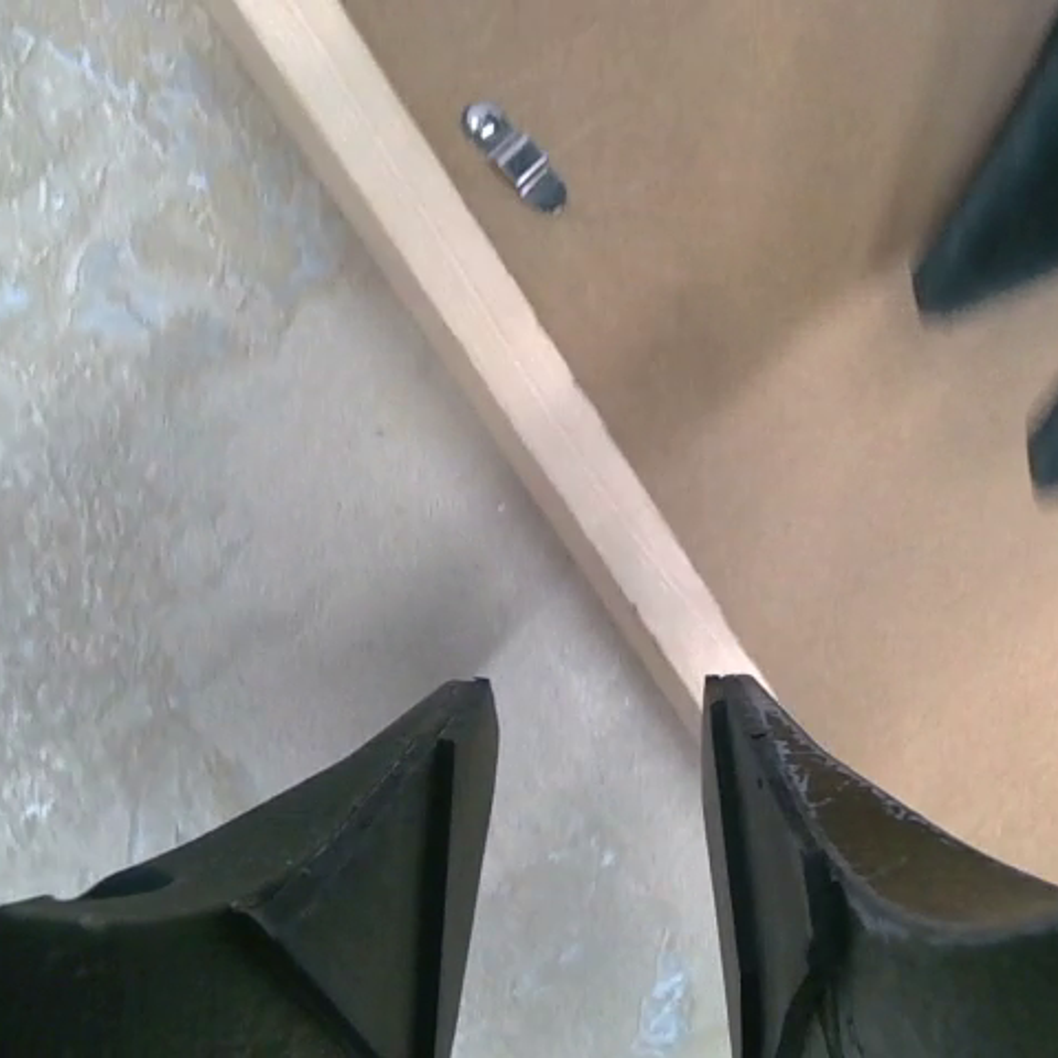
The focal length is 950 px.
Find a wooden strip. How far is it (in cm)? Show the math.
Position in the image: (549, 450)
Opposite edges: (449, 368), (533, 315)
Size in the image = sqrt((533 - 449)^2 + (368 - 315)^2) = 99 px
Actual size: about 1.7 cm
Depth = focal length * actual size / size in the image = 950 * 1.7 / 99 = 16.3 cm
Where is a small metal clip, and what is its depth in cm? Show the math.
Position in the image: (510, 148)
Opposite edges: (472, 106), (561, 207)
Size in the image = sqrt((561 - 472)^2 + (207 - 106)^2) = 135 px
Actual size: about 2.3 cm
Depth = focal length * actual size / size in the image = 950 * 2.3 / 135 = 16.2 cm
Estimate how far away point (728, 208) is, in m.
0.187
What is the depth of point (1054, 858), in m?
0.236
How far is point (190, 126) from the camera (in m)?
0.157
